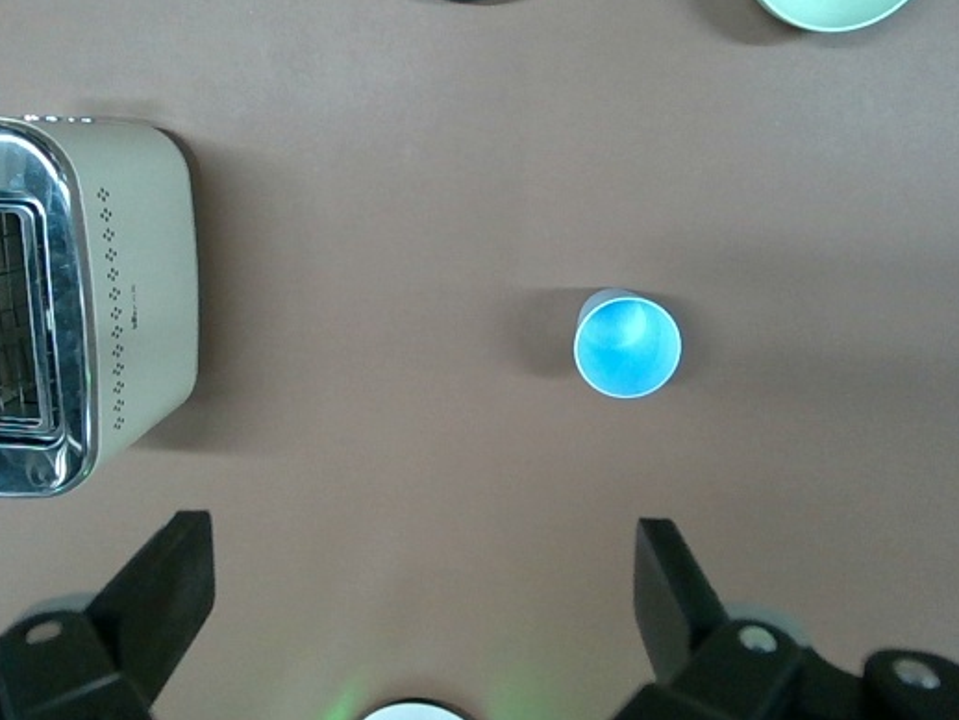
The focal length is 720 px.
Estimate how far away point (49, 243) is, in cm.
44.4
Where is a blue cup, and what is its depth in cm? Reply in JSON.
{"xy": [626, 350], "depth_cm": 58.4}
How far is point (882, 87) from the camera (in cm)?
55.7
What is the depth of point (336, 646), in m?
0.690
